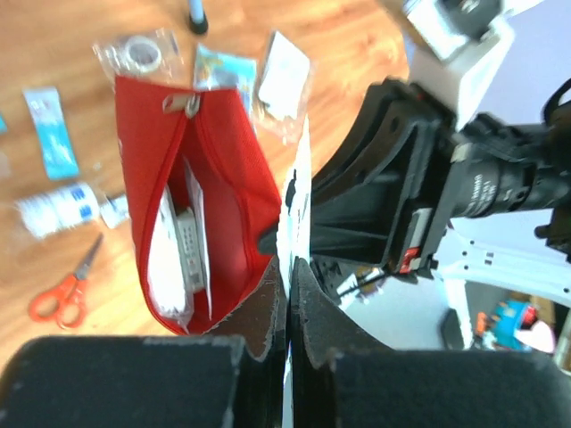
(1) How far back from the surface at (24, 130) is the surface at (136, 296) along the optical axis?
Solution: 7.5 cm
(2) Please tell me the depth of the surface at (464, 345) as seen from the camera.
Solution: 96.3 cm
(3) closer one? the surface at (404, 102) / the surface at (285, 291)
Solution: the surface at (285, 291)
(4) How far does the camera sit from the surface at (551, 269)?
Solution: 44.2 cm
(5) What's the distance to the surface at (420, 309) from the camera position?
Solution: 82.1 cm
